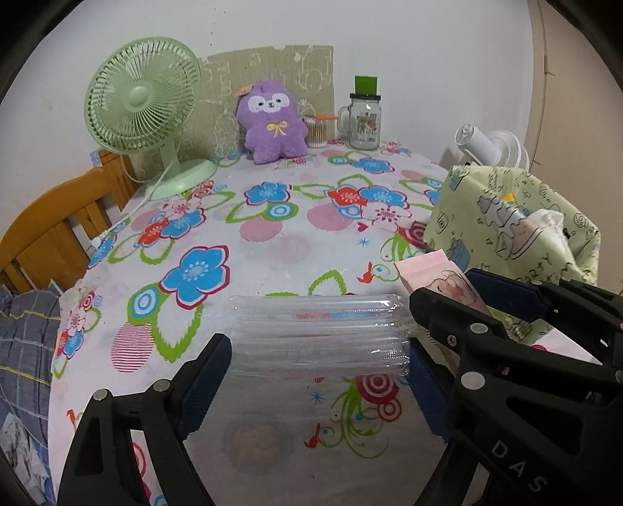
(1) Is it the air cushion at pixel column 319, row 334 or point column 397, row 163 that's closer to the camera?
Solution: Between the air cushion at pixel column 319, row 334 and point column 397, row 163, the one that comes first in depth is the air cushion at pixel column 319, row 334.
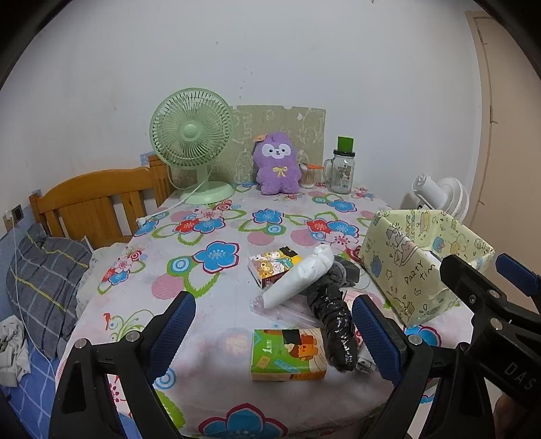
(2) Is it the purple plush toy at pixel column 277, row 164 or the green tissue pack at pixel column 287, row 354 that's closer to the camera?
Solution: Between the purple plush toy at pixel column 277, row 164 and the green tissue pack at pixel column 287, row 354, the one that comes first in depth is the green tissue pack.
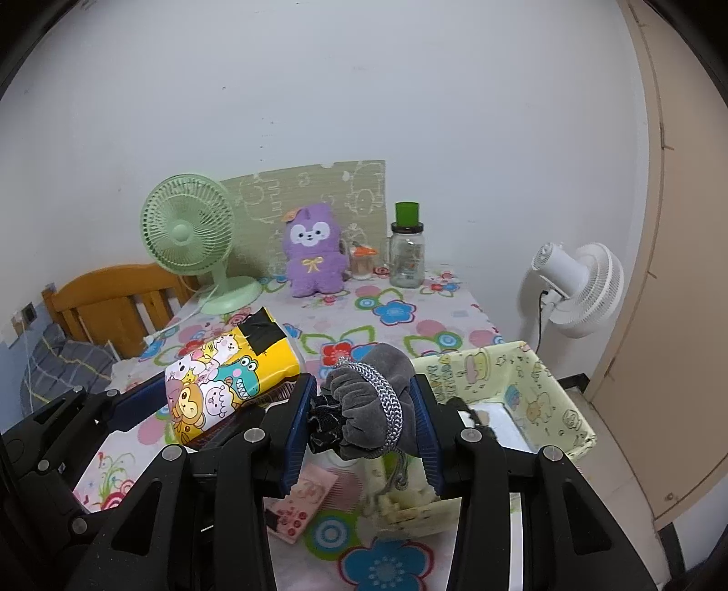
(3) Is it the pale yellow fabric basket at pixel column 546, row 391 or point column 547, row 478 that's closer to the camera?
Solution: Between the pale yellow fabric basket at pixel column 546, row 391 and point column 547, row 478, the one that comes first in depth is point column 547, row 478.
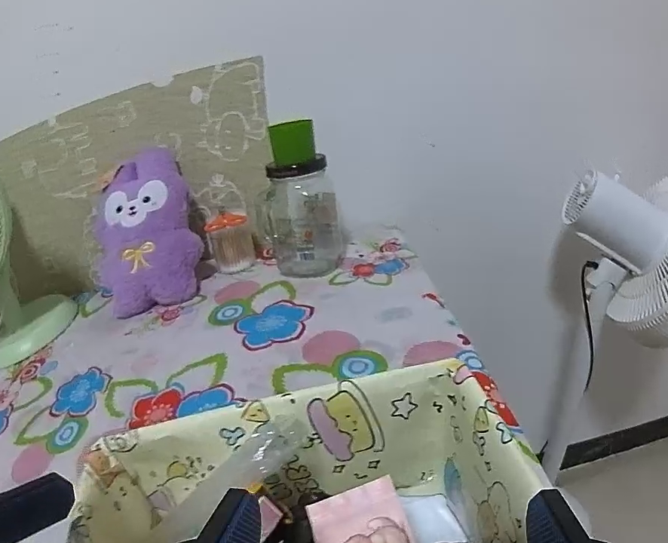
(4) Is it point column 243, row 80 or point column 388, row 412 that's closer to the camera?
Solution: Between point column 243, row 80 and point column 388, row 412, the one that comes first in depth is point column 388, row 412.
